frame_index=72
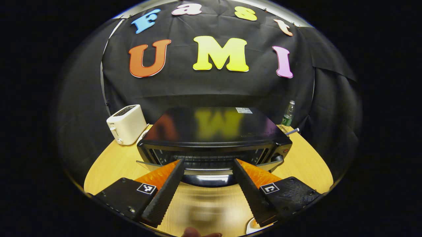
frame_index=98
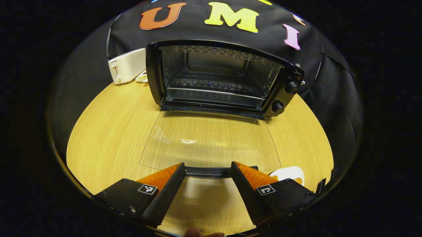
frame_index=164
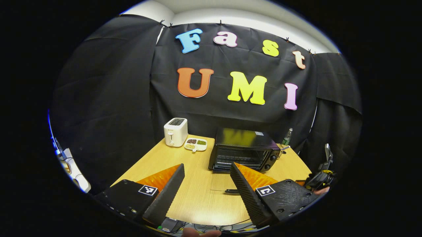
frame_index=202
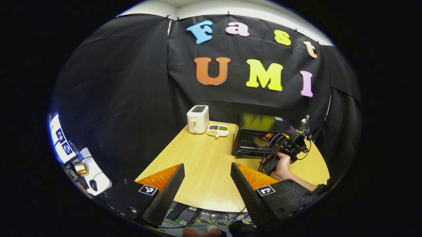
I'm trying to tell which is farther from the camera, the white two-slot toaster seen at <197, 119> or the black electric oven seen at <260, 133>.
the white two-slot toaster
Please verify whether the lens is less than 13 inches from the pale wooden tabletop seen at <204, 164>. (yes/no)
no
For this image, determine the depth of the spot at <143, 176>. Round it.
around 13 inches
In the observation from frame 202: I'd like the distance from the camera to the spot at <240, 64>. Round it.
around 29 inches
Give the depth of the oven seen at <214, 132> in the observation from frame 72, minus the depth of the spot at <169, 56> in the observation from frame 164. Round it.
-20 inches
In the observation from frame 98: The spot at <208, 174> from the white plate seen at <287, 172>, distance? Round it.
around 7 inches
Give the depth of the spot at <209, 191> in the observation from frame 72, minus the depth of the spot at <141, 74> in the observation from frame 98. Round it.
-6 inches
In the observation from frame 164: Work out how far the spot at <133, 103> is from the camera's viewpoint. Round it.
around 25 inches
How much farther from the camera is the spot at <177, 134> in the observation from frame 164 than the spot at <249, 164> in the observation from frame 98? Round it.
17 inches
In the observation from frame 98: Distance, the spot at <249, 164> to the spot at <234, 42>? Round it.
around 10 inches
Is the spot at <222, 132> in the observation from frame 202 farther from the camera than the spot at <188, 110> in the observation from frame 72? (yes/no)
yes
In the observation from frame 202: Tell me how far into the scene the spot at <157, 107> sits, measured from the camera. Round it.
around 31 inches
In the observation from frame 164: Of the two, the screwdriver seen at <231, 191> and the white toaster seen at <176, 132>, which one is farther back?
the white toaster
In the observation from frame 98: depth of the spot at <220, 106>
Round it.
around 10 inches
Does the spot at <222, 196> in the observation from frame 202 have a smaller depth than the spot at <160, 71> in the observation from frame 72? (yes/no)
yes
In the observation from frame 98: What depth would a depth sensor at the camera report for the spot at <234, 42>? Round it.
around 5 inches
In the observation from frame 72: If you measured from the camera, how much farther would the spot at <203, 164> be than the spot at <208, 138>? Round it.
around 4 inches
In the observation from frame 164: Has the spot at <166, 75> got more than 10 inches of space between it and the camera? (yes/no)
yes
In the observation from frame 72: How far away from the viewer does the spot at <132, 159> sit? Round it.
around 12 inches
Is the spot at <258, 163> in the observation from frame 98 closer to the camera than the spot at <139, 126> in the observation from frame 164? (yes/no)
yes
